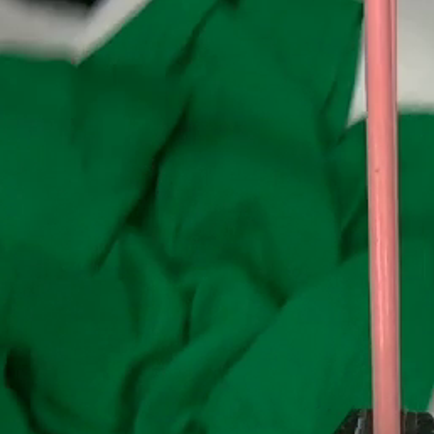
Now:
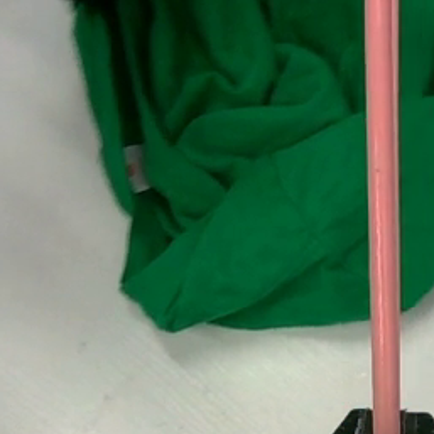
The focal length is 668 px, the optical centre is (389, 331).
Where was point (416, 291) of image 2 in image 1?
hidden
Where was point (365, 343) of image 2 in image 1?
out of view
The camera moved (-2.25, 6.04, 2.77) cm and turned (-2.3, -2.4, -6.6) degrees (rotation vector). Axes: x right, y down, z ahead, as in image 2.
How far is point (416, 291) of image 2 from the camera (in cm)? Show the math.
In image 1: hidden, so can't triangulate
Depth by eye ≈ 37.4 cm
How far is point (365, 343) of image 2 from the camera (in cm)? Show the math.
In image 1: out of view, so can't triangulate
Depth by eye ≈ 40.4 cm
